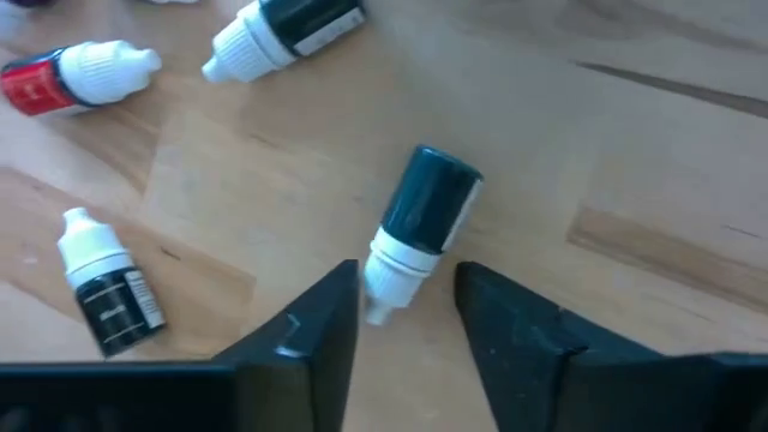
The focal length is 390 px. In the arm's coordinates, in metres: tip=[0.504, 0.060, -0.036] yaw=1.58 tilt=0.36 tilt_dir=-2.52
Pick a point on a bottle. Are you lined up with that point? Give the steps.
Bottle: at (441, 184)
Spot straight below the gripper: (421, 282)
Offset right in the image ≈ 0.006 m
Offset up in the image ≈ 0.027 m
Image right, in the arm's axes = (cos(yaw), sin(yaw)) = (cos(1.58), sin(1.58)) = (-0.009, 1.000)
Image up, in the arm's axes = (-sin(yaw), cos(yaw)) = (-1.000, -0.009)
Move = offset right * image right + offset up * image up = 0.006 * (-0.009, 1.000) + 0.027 * (-1.000, -0.009) = (-0.027, 0.006) m
Target = tip + move = (0.504, 0.060) + (-0.027, 0.006) = (0.477, 0.066) m
Length of the move = sqrt((-0.027)^2 + 0.006^2) = 0.028 m
Lined up (within 0.02 m)? 0.028 >= 0.02, so no
